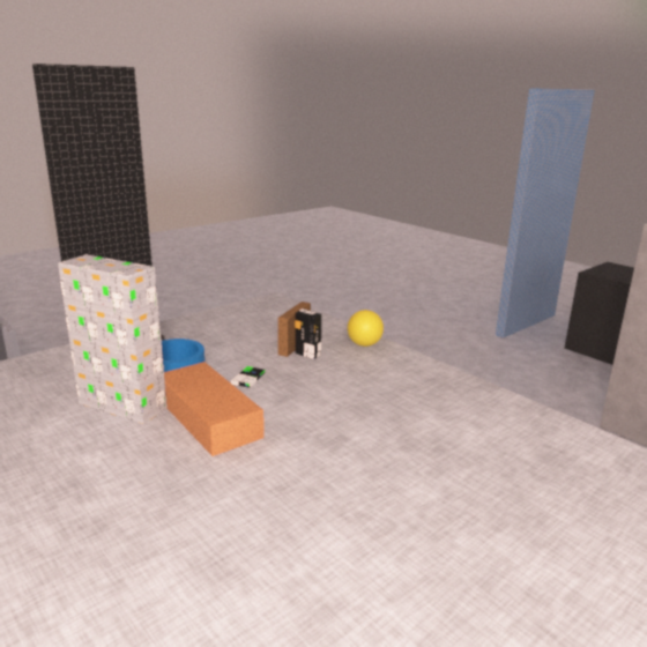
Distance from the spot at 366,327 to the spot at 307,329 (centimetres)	10.8 cm
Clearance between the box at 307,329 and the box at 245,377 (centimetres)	9.1 cm
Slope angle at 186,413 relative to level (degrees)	89 degrees
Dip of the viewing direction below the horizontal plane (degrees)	22 degrees
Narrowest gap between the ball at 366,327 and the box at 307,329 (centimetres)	6.1 cm
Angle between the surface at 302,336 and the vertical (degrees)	0 degrees
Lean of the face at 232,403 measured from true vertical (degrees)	90 degrees
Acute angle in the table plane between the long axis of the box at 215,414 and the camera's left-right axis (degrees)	54 degrees
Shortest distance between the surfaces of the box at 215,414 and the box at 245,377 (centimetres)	3.6 cm
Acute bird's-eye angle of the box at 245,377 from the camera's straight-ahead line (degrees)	19 degrees
